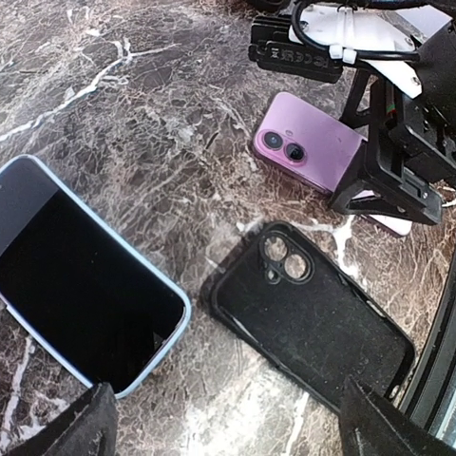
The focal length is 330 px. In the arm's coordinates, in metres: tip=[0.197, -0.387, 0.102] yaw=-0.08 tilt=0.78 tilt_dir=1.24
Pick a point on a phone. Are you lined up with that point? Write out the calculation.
Phone: pixel (88, 296)
Going straight down, the gripper lands at: (190, 374)
Offset right in the picture ≈ -0.058 m
Offset up in the picture ≈ 0.042 m
Picture right, in the arm's axes = (cos(yaw), sin(yaw)) = (cos(-0.08), sin(-0.08)) = (0.997, -0.080)
Picture up, in the arm's axes = (-sin(yaw), cos(yaw)) = (0.080, 0.997)
Move = offset right × picture right + offset up × picture up = -0.058 × (0.997, -0.080) + 0.042 × (0.080, 0.997) = (-0.054, 0.047) m
New position = tip + move = (0.197, -0.387) + (-0.054, 0.047) = (0.143, -0.340) m
Distance to move = √((-0.054)² + 0.047²) = 0.072 m
Lined up (within 0.02 m)? 0.072 ≥ 0.02, so no
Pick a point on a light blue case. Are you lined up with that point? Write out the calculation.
Light blue case: pixel (63, 187)
Going straight down, the gripper lands at: (190, 374)
Offset right in the picture ≈ -0.081 m
Offset up in the picture ≈ 0.104 m
Picture right, in the arm's axes = (cos(yaw), sin(yaw)) = (cos(-0.08), sin(-0.08)) = (0.997, -0.080)
Picture up, in the arm's axes = (-sin(yaw), cos(yaw)) = (0.080, 0.997)
Move = offset right × picture right + offset up × picture up = -0.081 × (0.997, -0.080) + 0.104 × (0.080, 0.997) = (-0.072, 0.110) m
New position = tip + move = (0.197, -0.387) + (-0.072, 0.110) = (0.125, -0.277) m
Distance to move = √((-0.072)² + 0.110²) = 0.131 m
Lined up (within 0.02 m)? 0.131 ≥ 0.02, so no
